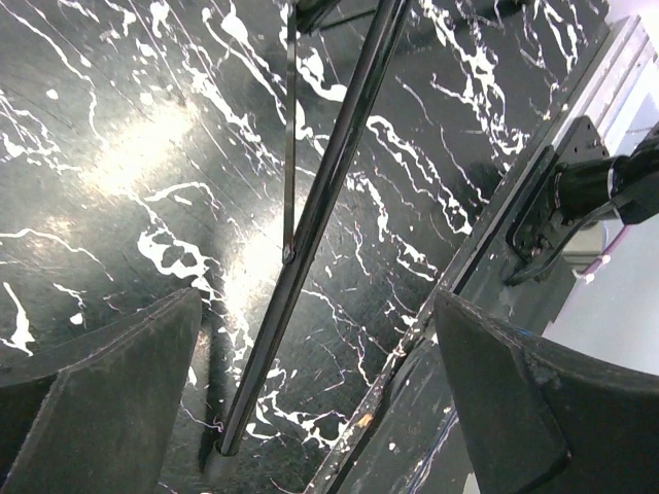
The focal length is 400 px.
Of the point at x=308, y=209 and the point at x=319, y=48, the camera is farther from the point at x=319, y=48.
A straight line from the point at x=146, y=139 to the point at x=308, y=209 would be 12 cm long.
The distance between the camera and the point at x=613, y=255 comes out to 49 cm.
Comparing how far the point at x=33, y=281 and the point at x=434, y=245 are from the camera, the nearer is the point at x=33, y=281.
